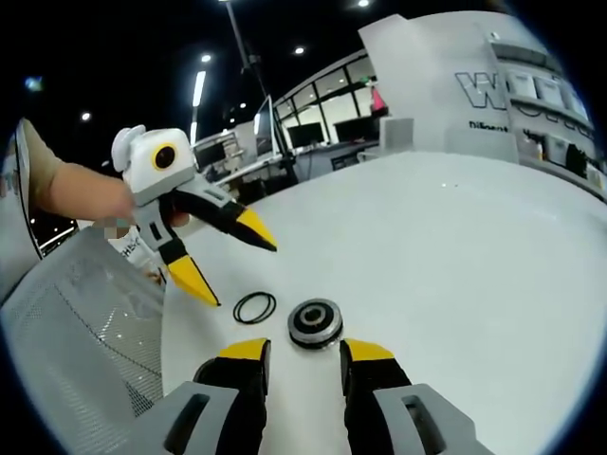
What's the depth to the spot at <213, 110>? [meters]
3.12m
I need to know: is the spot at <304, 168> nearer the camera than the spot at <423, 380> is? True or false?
false
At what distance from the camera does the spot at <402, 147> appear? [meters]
1.44m
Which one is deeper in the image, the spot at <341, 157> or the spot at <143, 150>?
the spot at <341, 157>
